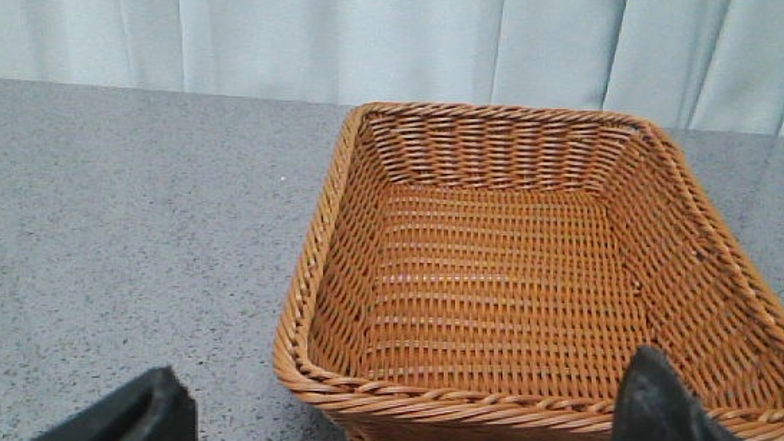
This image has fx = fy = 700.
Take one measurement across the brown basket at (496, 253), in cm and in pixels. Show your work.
Real size ≈ 24.3 cm
Opposite edges: (294, 278), (770, 291)
Apparent size = sqrt((770 - 294)^2 + (291 - 278)^2) = 476 px
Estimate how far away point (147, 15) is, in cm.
68.2
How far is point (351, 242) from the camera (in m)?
0.423
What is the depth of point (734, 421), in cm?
28.3
